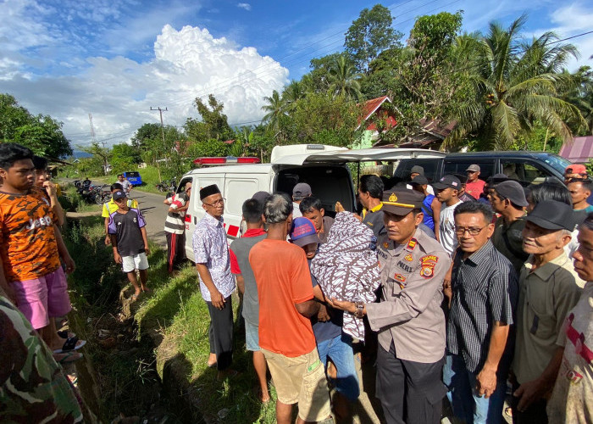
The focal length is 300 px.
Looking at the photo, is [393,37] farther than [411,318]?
Yes

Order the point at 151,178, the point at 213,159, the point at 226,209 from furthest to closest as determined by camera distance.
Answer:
1. the point at 151,178
2. the point at 213,159
3. the point at 226,209

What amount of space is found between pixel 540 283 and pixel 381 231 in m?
1.00

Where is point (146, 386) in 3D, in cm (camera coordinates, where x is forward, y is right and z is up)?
(321, -163, -188)

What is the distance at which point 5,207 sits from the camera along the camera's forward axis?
7.37 ft

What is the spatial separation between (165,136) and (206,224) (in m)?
29.8

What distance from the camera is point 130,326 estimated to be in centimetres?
432

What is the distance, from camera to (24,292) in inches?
93.2

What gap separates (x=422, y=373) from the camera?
72.7 inches

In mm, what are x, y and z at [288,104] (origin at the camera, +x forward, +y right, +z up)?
(27781, -752, 10015)

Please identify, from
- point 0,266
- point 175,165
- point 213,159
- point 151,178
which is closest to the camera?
point 0,266

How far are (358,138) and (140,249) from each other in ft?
38.7

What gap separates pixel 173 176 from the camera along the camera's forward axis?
2166cm

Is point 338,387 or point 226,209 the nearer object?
point 338,387

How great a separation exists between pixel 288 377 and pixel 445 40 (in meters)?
10.5

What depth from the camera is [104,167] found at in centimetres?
4488

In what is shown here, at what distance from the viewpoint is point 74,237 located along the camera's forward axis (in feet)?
22.2

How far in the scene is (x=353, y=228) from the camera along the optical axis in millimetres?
2119

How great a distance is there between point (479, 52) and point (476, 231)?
14945 millimetres

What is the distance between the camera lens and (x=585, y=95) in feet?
82.9

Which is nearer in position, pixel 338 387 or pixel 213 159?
pixel 338 387

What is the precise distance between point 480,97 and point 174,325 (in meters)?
14.4

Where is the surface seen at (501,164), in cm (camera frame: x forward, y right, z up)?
(510, 353, 81)
